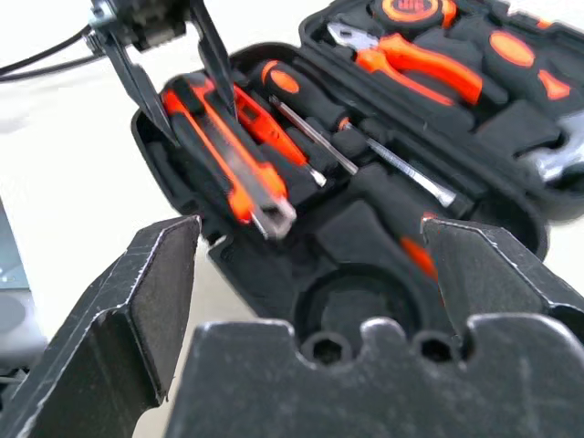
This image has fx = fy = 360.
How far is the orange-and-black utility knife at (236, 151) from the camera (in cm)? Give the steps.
Real span ≈ 3.2 cm
Edge pixels: (209, 172), (253, 140)
Span in the image = √((253 - 209)² + (172 - 140)²) = 54 px
Distance from the camera = focal length · real span / span in the image = 360 · 3.2 / 54 = 21.3 cm
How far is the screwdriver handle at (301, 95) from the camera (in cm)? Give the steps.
Real span ≈ 2.4 cm
Edge pixels: (293, 108), (312, 81)
Span in the image = √((312 - 293)² + (108 - 81)²) = 33 px
Distance from the camera = focal length · real span / span in the image = 360 · 2.4 / 33 = 26.2 cm
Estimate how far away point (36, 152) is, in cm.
28.7
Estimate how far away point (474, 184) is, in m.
0.20
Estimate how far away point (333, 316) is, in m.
0.17
